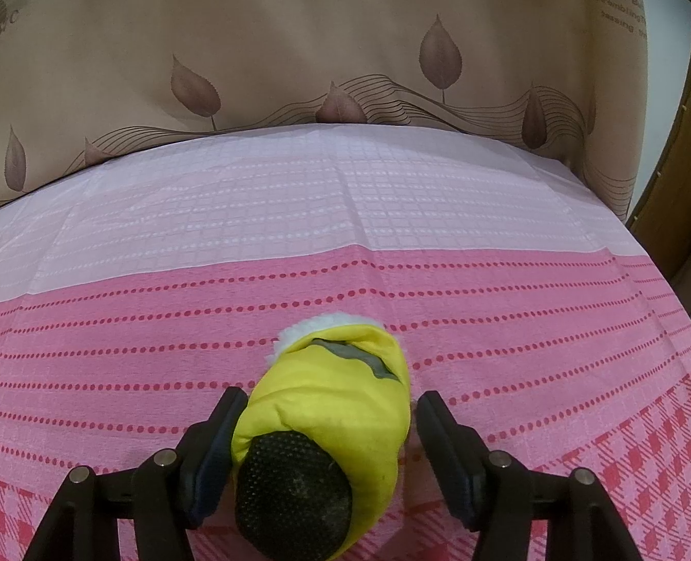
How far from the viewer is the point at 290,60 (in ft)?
0.836

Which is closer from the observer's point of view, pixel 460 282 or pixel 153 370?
pixel 153 370

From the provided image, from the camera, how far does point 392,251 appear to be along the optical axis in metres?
0.182

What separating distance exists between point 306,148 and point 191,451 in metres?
0.266

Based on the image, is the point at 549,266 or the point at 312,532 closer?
the point at 312,532

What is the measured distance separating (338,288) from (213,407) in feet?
0.271

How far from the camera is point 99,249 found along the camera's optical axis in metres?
0.173

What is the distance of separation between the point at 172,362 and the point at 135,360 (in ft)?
0.069

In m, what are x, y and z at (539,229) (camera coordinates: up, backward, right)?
(0.045, -0.221, 0.158)

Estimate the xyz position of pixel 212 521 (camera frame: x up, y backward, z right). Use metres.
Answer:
(-0.082, -0.079, -0.046)

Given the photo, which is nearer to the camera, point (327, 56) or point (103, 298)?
point (103, 298)

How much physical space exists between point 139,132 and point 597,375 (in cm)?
45.3

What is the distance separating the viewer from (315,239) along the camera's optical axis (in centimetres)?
18.4

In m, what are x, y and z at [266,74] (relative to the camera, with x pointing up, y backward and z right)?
(0.208, -0.261, -0.075)

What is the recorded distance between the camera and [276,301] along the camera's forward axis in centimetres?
15.0

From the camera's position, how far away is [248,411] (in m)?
0.085

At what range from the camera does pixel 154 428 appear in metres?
0.100

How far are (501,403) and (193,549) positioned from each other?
137mm

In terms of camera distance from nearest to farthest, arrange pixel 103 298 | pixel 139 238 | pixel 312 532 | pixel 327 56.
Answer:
pixel 312 532 → pixel 103 298 → pixel 139 238 → pixel 327 56

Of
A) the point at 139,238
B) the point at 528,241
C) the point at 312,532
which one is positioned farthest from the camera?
the point at 528,241

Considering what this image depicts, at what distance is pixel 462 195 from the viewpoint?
239 mm

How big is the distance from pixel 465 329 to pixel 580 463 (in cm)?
9.0

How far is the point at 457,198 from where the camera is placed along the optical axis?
0.234 meters
